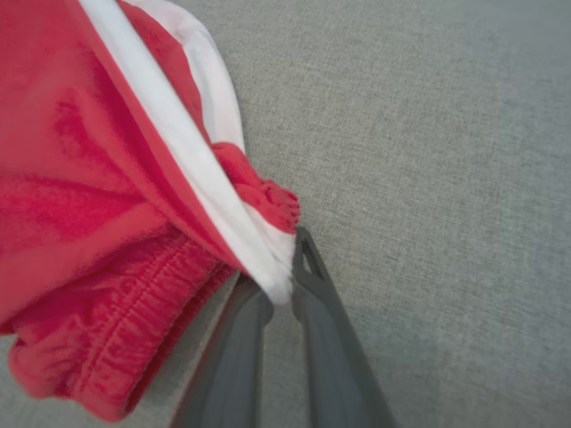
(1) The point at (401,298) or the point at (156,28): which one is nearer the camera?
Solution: point at (401,298)
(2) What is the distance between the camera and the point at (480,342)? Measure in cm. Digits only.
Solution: 10.7
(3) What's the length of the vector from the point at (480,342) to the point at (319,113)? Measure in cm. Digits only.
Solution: 11.5
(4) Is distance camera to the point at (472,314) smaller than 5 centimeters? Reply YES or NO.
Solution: NO
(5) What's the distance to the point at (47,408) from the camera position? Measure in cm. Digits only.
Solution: 10.9
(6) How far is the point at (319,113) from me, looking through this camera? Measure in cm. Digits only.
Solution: 14.2
